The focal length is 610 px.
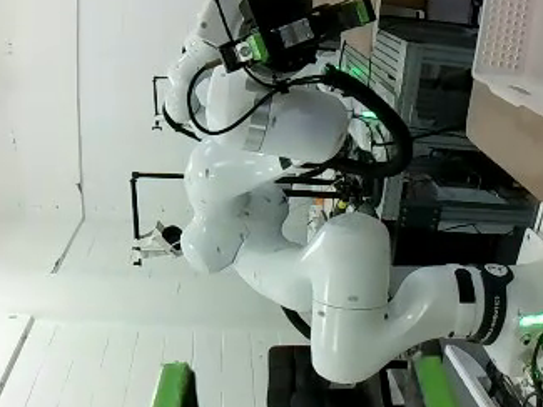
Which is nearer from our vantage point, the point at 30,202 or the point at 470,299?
the point at 470,299

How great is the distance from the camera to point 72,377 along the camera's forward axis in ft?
9.509

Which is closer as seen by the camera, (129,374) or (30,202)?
(129,374)

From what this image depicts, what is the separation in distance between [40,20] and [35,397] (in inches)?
96.40

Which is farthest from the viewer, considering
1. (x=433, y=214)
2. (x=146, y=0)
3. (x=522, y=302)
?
(x=146, y=0)

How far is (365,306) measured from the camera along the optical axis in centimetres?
82.1

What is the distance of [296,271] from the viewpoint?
3.031ft

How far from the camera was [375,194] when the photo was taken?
6.734 feet

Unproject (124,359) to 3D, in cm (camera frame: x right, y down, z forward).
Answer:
(-78.6, 82.7, 309.2)

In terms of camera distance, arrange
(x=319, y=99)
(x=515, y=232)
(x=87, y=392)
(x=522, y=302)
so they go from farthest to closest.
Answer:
(x=87, y=392) → (x=515, y=232) → (x=522, y=302) → (x=319, y=99)

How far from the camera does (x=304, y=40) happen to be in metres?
0.560

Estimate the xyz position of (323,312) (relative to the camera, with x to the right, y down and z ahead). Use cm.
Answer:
(7.3, 15.3, 83.9)

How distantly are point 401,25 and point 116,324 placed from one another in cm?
227.5

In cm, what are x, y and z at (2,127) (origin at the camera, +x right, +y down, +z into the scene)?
(-190.4, -55.3, 399.2)

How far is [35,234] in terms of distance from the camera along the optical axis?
4159 mm

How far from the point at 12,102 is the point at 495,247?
324.7 centimetres

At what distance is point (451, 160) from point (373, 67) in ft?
1.946

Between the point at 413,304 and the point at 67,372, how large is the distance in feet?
8.303

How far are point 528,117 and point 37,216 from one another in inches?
161.82

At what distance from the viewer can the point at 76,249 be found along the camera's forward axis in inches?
159.86

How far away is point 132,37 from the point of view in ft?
12.750

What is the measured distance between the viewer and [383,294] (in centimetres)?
84.0

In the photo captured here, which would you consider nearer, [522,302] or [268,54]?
[268,54]
